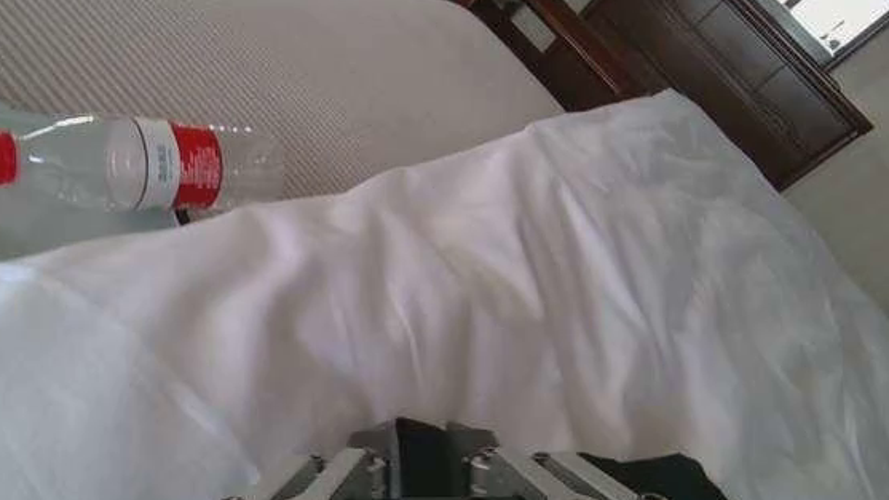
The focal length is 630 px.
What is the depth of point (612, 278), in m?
0.452
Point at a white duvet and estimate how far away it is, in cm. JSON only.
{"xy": [592, 281], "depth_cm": 44.2}
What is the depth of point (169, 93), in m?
0.571
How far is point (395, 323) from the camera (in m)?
0.260
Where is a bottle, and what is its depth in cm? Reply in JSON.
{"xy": [109, 163], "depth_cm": 40.5}
